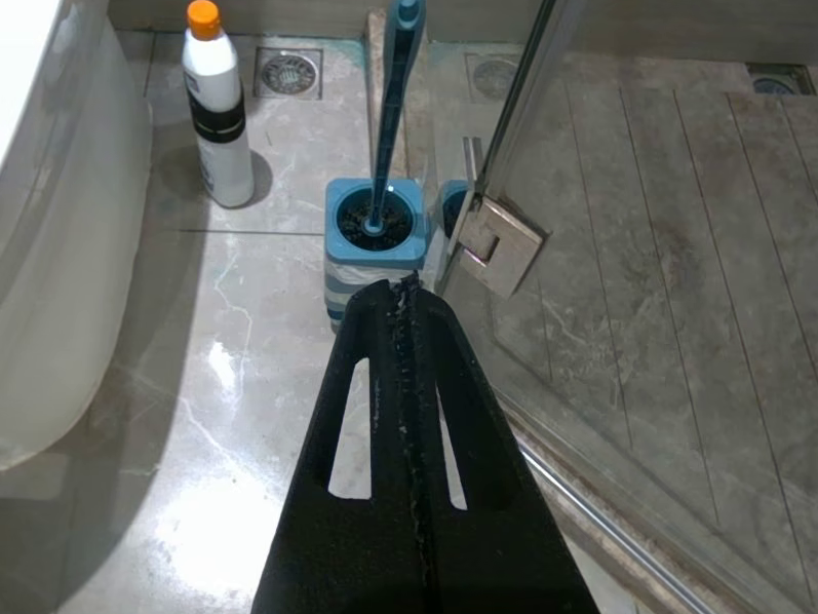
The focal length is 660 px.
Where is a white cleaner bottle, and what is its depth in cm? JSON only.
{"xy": [211, 77], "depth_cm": 65.9}
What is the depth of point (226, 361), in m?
0.754
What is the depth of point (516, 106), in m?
0.390
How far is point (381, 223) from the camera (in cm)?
65.6
